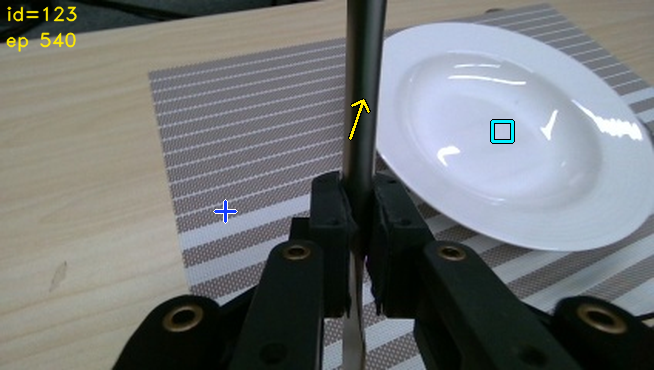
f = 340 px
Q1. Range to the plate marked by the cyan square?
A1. 10.5 in

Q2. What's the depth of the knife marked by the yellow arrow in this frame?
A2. 3.2 in

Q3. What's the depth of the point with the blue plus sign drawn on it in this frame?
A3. 8.4 in

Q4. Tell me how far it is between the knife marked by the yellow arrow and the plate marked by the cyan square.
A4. 8.9 in

